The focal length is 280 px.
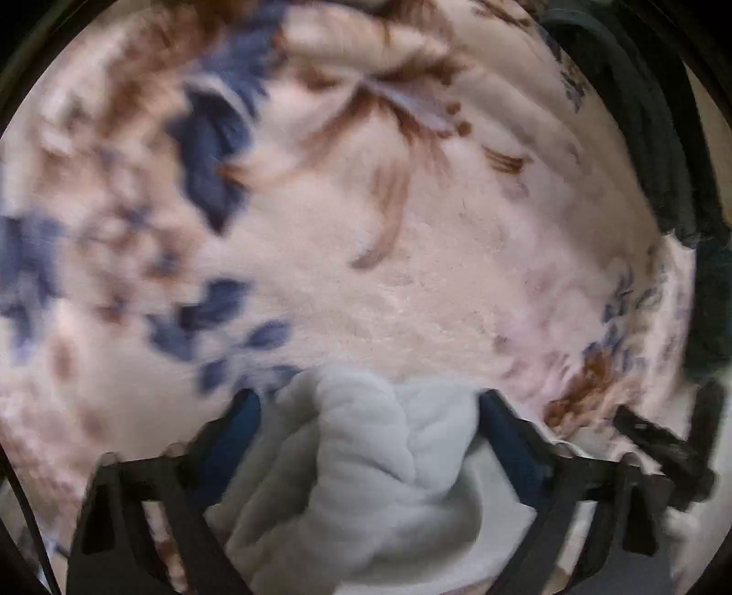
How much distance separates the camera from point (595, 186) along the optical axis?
0.105 metres

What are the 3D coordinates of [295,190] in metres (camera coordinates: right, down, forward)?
(-0.024, -0.037, 0.079)

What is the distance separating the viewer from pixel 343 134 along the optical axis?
0.254ft

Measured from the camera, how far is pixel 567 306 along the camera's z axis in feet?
0.404

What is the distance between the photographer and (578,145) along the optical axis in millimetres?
94

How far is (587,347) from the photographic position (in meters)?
0.144

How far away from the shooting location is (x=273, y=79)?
0.216 feet

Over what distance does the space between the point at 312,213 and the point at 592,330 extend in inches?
7.09

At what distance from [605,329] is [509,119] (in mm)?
161

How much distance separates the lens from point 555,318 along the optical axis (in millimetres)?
123

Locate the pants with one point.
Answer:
(366, 457)

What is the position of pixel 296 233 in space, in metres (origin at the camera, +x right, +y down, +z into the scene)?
(-0.024, -0.024, 0.083)

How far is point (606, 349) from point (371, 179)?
210 millimetres

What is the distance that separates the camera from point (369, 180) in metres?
0.083

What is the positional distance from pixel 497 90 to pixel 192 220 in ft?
0.408
